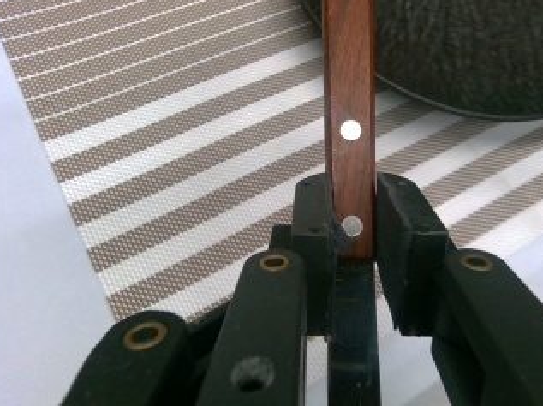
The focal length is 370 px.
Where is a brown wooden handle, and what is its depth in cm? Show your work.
Location: (348, 35)
Endpoints: (326, 127), (374, 127)
Size in the image = 374 - 326 = 48 px
Physical size ≈ 1.3 cm
Distance = focal length * physical size / size in the image = 370 * 1.3 / 48 = 10.0 cm
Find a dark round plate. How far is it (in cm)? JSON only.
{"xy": [497, 57], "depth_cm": 20.3}
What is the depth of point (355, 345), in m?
0.089
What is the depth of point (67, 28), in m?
0.192
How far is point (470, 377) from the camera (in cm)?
6.6
